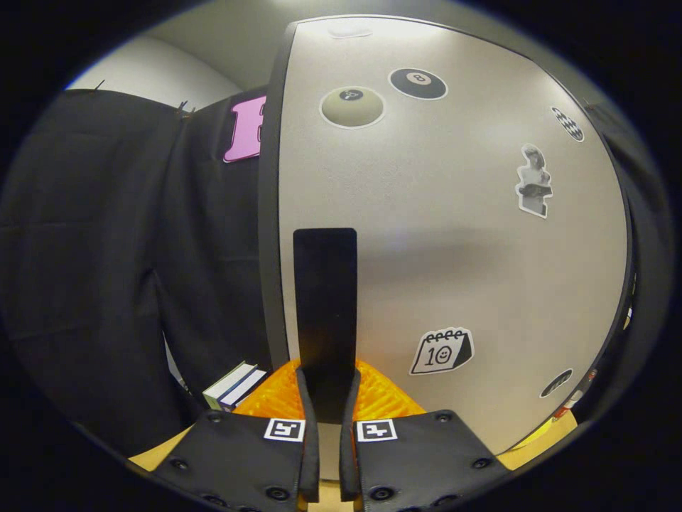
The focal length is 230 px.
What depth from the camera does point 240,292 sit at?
728 millimetres

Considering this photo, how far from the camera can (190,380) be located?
0.757 m

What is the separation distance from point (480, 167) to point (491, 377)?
188mm

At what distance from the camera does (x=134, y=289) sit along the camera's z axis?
0.643m

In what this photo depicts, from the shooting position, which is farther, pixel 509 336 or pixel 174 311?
pixel 174 311

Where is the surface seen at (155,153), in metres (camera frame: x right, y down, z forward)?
(-0.868, -0.571, 0.727)

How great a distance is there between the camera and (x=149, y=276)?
72.0 centimetres

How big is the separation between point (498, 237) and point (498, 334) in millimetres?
81

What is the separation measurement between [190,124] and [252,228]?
32.45 inches

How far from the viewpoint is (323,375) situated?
108 mm

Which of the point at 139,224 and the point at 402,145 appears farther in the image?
the point at 139,224

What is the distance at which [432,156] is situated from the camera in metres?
0.129

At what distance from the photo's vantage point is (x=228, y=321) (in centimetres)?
75.2

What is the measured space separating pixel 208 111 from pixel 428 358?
1.292 m

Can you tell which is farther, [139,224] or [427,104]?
[139,224]

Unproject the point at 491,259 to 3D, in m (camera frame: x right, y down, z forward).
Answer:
(0.100, 0.002, 0.131)

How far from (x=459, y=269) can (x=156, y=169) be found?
120.1 cm

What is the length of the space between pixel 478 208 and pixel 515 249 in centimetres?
4.3

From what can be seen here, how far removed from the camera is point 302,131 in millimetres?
131

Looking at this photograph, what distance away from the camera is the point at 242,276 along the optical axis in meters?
0.723

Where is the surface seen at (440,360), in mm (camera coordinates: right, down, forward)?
(72, 84, 139)
